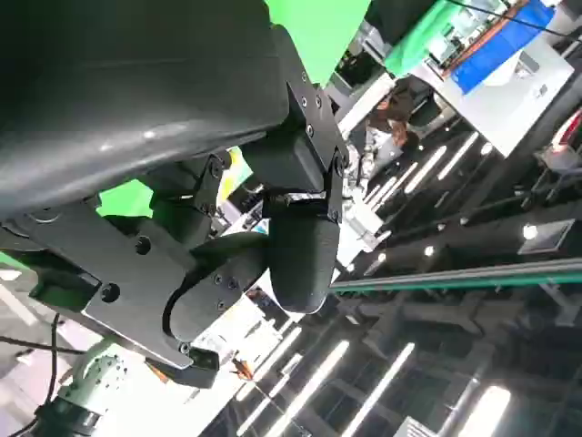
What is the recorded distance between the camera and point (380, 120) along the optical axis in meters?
3.306

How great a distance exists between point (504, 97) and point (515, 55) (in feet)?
1.466

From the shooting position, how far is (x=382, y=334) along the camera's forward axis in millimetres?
4664

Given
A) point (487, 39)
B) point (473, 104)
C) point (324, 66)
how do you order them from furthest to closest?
point (473, 104) > point (487, 39) > point (324, 66)

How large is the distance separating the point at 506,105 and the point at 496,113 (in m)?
0.064

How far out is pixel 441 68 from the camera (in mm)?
1093

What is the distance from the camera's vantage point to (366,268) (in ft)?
20.418

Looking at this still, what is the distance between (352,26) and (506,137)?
1.038 meters

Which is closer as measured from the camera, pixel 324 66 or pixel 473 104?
pixel 324 66

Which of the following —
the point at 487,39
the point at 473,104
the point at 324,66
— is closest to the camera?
the point at 324,66

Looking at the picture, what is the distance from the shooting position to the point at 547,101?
1416 mm

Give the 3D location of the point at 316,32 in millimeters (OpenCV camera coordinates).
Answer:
(27, -252, 476)

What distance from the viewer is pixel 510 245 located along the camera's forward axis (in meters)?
4.115

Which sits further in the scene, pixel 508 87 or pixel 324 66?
pixel 508 87

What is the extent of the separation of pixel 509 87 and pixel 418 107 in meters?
2.242

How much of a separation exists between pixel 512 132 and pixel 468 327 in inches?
115.23

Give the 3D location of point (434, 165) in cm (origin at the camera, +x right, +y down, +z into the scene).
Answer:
(234.4, -93.0, 606.3)

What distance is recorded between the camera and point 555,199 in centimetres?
398.0

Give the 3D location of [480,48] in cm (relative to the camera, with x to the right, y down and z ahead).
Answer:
(48.9, -45.5, 93.8)

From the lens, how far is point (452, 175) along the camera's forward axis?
598.2 centimetres

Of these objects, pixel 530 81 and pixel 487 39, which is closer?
pixel 487 39

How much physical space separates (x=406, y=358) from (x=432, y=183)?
323.3cm

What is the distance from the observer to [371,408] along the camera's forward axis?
406.6 cm
